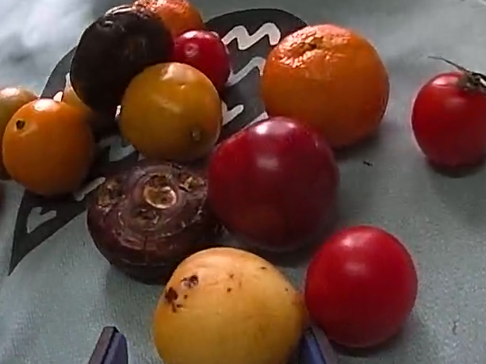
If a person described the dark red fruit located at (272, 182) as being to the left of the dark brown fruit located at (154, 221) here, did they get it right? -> no
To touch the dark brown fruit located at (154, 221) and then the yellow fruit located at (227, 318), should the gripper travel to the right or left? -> right
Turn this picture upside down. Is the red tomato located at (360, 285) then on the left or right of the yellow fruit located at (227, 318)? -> left
